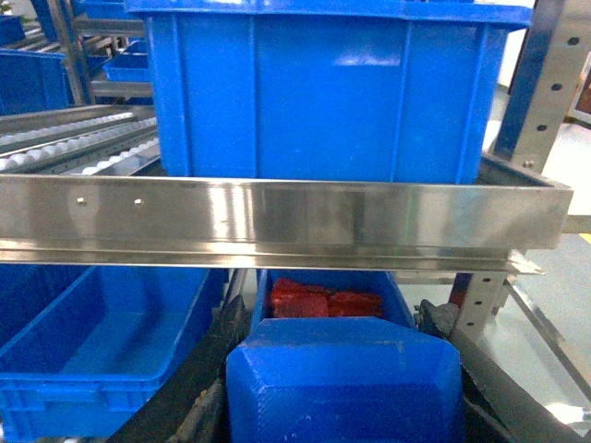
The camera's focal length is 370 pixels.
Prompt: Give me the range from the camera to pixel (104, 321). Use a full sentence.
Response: Pixel (104, 321) appears at a camera distance of 102.0 cm.

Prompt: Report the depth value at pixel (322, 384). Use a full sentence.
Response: The distance between the lens and pixel (322, 384) is 6.3 cm.

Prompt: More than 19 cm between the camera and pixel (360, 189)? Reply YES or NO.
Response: YES

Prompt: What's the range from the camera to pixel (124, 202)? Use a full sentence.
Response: Pixel (124, 202) lies at roughly 36.9 cm from the camera.

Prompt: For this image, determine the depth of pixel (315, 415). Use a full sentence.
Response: Pixel (315, 415) is at a depth of 6.2 cm.

